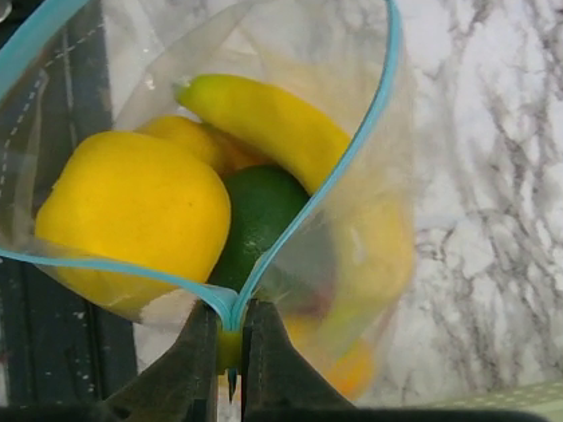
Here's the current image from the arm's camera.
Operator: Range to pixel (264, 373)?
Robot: around 9 centimetres
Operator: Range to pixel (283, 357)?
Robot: around 10 centimetres
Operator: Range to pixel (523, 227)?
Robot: around 41 centimetres
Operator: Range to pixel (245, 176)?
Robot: around 24 centimetres
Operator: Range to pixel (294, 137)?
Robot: around 23 centimetres
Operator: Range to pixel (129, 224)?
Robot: around 18 centimetres
